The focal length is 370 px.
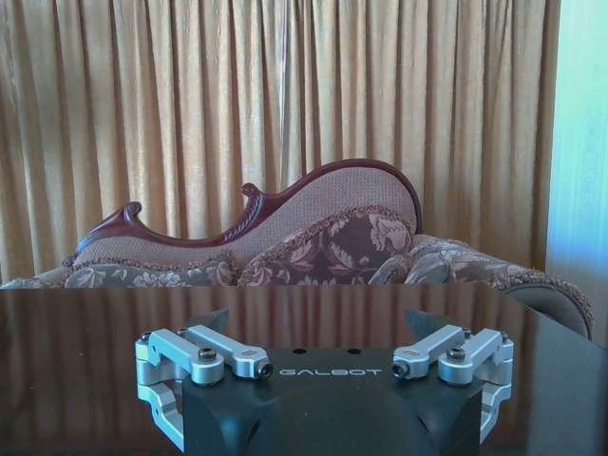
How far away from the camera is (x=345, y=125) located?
2272 mm

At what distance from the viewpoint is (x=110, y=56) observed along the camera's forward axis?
2.169 m

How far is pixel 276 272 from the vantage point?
1486 mm

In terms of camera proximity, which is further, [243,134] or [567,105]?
[243,134]

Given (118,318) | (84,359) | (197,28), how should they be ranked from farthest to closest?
1. (197,28)
2. (118,318)
3. (84,359)

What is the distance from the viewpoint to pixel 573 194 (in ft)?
5.666

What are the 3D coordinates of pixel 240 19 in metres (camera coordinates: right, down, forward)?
(-0.343, -1.233, 2.149)

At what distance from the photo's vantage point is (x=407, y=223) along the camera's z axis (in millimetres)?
1551

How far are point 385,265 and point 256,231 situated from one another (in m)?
0.676

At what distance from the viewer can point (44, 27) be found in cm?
213.6

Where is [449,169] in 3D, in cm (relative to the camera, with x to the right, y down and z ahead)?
(93.1, -38.1, 229.6)

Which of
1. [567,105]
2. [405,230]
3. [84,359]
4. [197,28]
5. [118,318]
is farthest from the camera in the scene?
[197,28]

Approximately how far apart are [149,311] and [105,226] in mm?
1466

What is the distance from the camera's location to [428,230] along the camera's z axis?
2.331 meters

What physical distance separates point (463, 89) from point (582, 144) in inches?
31.89

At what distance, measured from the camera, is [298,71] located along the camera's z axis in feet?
7.201

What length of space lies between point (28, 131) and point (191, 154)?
982mm

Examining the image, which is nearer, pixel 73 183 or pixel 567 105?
pixel 567 105

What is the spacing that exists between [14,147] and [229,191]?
51.88 inches

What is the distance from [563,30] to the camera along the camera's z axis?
1.770 metres

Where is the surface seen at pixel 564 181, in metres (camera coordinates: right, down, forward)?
(1.283, -0.238, 1.782)

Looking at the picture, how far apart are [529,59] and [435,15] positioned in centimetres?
62.5

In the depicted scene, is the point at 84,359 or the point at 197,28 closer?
the point at 84,359
